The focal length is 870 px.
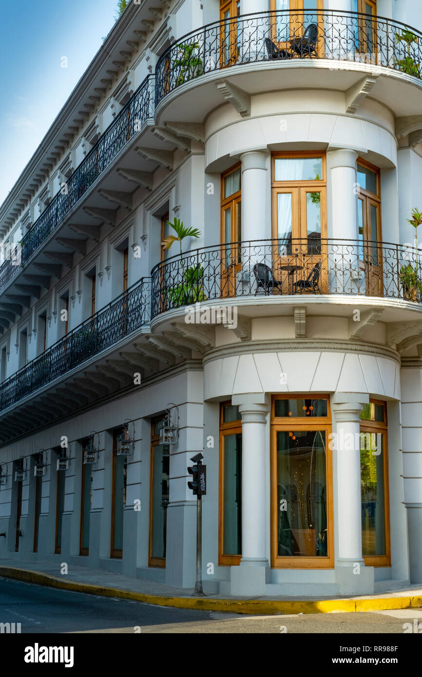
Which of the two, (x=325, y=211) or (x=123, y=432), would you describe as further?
(x=123, y=432)

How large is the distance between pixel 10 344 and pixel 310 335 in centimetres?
2213

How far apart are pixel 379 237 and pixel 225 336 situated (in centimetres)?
356

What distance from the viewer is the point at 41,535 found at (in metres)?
27.0

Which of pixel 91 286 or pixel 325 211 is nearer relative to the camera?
pixel 325 211

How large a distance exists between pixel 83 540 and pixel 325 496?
10.3 metres

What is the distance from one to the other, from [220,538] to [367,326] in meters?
4.77

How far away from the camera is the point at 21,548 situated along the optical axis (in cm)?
2939

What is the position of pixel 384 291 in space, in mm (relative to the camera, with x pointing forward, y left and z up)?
(15570, -3084, 846)

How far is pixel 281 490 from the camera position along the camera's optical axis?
1528cm

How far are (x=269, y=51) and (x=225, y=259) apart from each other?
3.72m

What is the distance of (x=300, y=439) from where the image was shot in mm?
15359

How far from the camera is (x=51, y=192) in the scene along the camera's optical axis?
1169 inches

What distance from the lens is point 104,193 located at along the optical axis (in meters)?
20.9

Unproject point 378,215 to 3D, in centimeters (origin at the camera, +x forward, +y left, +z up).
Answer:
(1681, -322, 236)

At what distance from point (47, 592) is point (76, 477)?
7112mm

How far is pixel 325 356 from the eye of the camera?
15.1m

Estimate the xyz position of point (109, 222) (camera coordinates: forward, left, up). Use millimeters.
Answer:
(22375, 2587, 2960)

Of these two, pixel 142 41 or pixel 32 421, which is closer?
pixel 142 41

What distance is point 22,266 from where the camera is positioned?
2880 cm

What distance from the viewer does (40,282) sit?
29.5 meters
